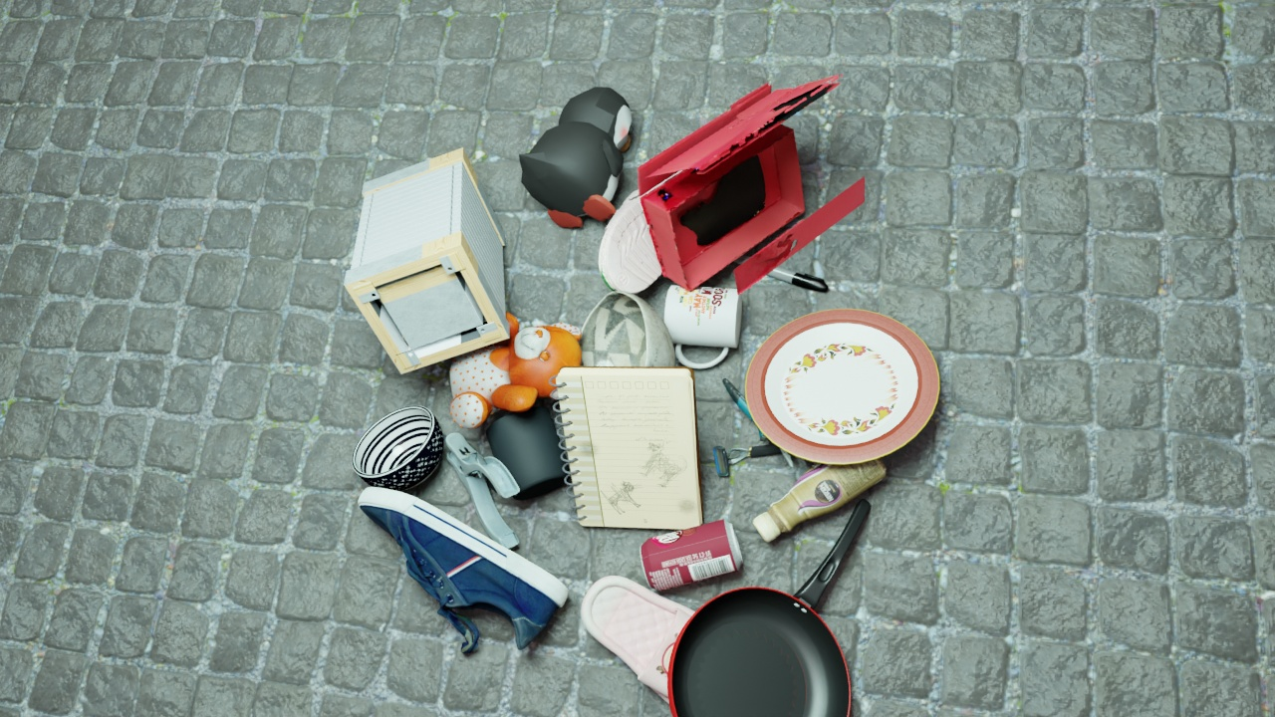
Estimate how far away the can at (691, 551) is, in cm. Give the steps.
Opposite edges: (643, 569), (738, 543)
True size parallel to the image plane ~ 11.7 cm
Size in pixels = sqrt((738 - 643)**2 + (569 - 543)**2) = 98 px
Focal length ~ 910 px
Distance = focal length * true size / size in pixels = 910 * 11.7 / 98 = 108.6 cm
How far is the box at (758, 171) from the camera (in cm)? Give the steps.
Opposite edges: (642, 210), (839, 77)
True size parallel to the image plane ~ 28.0 cm
Size in pixels = sqrt((839 - 642)**2 + (210 - 77)**2) = 238 px
Distance = focal length * true size / size in pixels = 910 * 28.0 / 238 = 107.1 cm
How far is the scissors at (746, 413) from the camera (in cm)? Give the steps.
Opposite edges: (722, 380), (794, 468)
True size parallel to the image plane ~ 14.2 cm
Size in pixels = sqrt((794 - 722)**2 + (468 - 380)**2) = 114 px
Distance = focal length * true size / size in pixels = 910 * 14.2 / 114 = 113.4 cm
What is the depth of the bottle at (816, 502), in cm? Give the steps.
Opposite edges: (752, 524), (881, 461)
True size parallel to the image plane ~ 17.1 cm
Size in pixels = sqrt((881 - 752)**2 + (524 - 461)**2) = 144 px
Distance = focal length * true size / size in pixels = 910 * 17.1 / 144 = 108.1 cm
